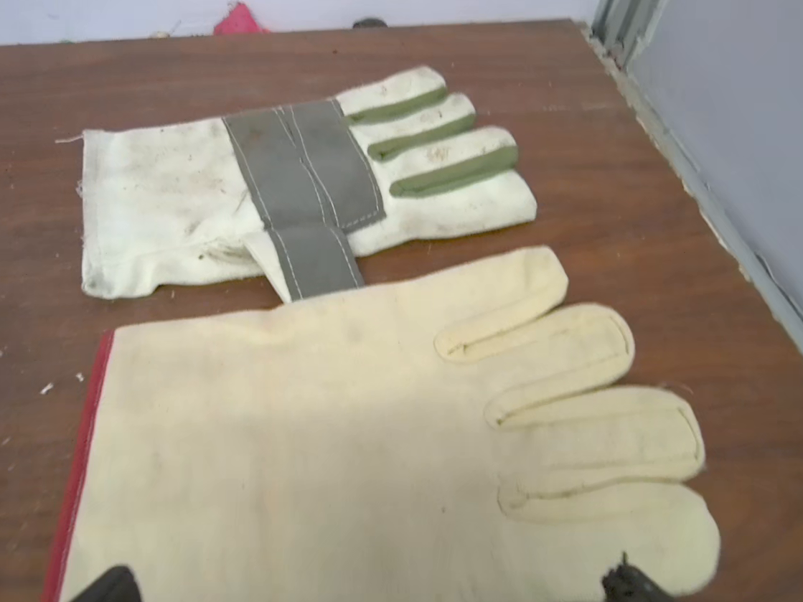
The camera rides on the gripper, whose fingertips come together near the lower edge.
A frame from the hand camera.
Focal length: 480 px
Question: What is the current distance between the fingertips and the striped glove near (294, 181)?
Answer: 234 millimeters.

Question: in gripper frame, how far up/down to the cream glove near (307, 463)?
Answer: 42 millimeters down.

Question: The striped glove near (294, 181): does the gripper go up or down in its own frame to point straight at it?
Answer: Up.

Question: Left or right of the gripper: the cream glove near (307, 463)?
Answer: Left.

